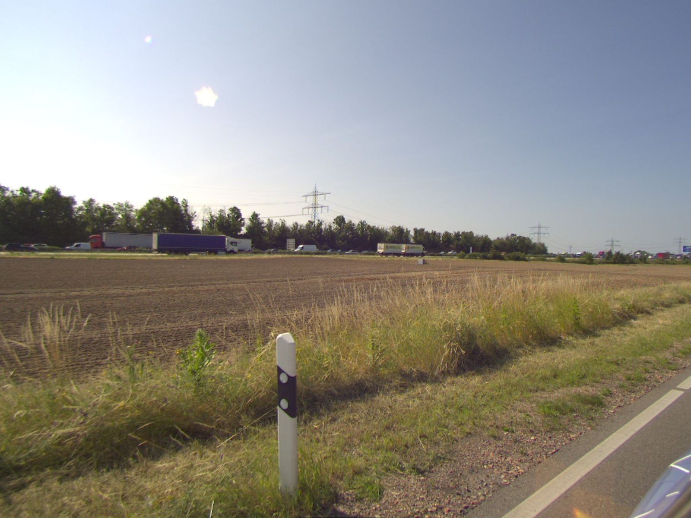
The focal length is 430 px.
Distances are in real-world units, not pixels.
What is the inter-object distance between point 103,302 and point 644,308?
62.4ft

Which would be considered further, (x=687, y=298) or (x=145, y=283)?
(x=145, y=283)

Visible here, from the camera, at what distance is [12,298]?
18205mm

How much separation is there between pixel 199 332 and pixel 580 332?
924 cm

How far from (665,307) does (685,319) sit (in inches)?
126

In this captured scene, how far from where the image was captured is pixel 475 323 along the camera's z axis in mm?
7877

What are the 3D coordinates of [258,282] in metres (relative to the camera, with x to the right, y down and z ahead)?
(-5.61, 1.45, 27.46)

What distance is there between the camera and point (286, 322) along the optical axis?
13.2 meters

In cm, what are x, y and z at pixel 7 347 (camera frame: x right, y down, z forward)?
(-733, 185, 923)

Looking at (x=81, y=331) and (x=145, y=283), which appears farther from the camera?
(x=145, y=283)

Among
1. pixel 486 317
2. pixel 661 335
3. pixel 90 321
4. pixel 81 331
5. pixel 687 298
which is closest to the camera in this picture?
pixel 486 317

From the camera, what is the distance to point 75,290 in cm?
2102

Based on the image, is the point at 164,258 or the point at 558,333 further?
the point at 164,258

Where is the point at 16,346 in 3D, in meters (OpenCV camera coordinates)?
(-7.18, 1.84, 9.27)

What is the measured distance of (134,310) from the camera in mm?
15240

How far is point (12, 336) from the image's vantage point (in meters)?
10.5

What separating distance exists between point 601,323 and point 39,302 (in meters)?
19.9

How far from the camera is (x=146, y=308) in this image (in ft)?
51.6

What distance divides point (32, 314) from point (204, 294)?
8.40 meters

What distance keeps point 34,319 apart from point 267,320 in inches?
276

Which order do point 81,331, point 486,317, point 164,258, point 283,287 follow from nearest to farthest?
point 486,317, point 81,331, point 283,287, point 164,258

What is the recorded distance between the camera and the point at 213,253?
3107 inches

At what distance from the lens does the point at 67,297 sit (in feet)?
62.5
